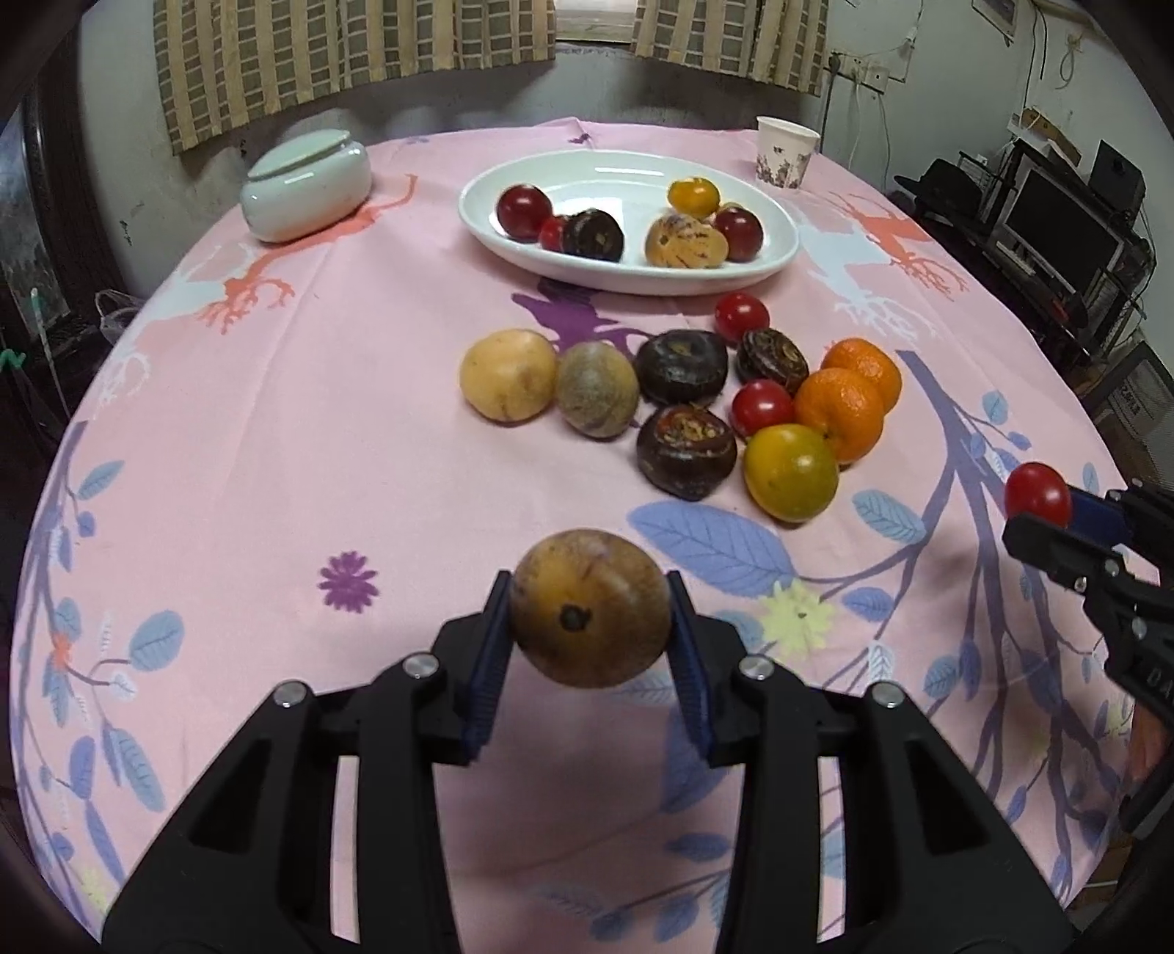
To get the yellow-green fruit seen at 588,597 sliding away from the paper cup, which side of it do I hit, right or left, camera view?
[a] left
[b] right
[b] right
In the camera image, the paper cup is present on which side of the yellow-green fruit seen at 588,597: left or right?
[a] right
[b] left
[a] right
